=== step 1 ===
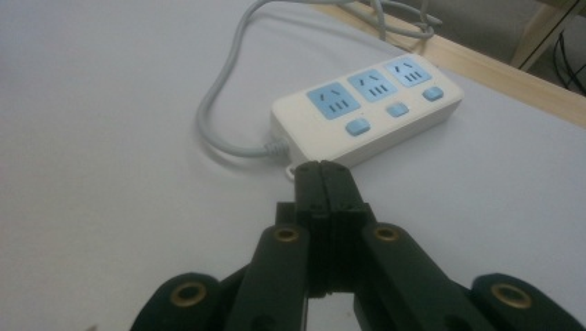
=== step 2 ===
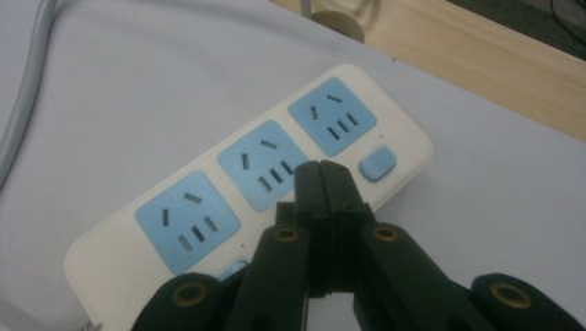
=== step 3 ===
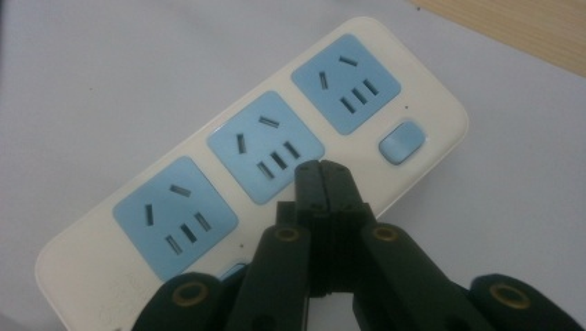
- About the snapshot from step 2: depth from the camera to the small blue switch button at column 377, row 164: 0.142 meters.
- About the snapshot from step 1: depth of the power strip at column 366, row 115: 0.238 meters.
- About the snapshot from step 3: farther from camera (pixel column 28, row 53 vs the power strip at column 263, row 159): Pixel column 28, row 53.
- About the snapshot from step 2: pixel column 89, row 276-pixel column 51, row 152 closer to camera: Pixel column 89, row 276.
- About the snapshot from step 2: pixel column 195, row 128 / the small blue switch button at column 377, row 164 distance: 0.104 meters.
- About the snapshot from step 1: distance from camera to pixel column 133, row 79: 0.282 meters.
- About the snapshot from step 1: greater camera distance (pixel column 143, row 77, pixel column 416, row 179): Pixel column 143, row 77.
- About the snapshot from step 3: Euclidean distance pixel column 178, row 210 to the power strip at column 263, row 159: 0.036 meters.
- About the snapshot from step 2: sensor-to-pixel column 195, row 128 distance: 0.174 meters.
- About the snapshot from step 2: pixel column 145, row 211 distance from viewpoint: 0.128 meters.
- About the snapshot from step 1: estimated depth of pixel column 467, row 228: 0.224 meters.
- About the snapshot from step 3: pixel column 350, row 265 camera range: 0.080 meters.
